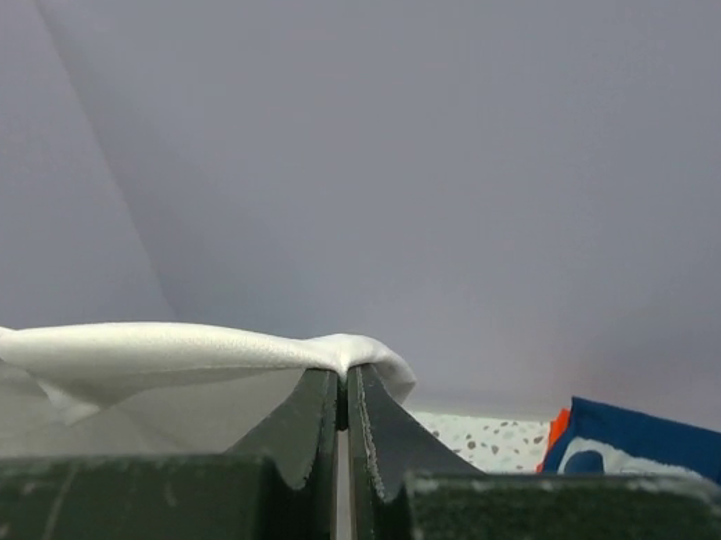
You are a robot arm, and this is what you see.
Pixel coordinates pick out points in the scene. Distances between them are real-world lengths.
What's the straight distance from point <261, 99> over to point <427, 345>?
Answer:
20.0 inches
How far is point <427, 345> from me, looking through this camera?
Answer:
39.1 inches
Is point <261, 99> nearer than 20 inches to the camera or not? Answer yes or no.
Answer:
no
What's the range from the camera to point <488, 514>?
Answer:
1.2 inches
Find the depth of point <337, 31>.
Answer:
29.5 inches
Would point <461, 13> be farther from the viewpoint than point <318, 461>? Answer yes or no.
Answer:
yes
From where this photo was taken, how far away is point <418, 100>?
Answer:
30.1 inches
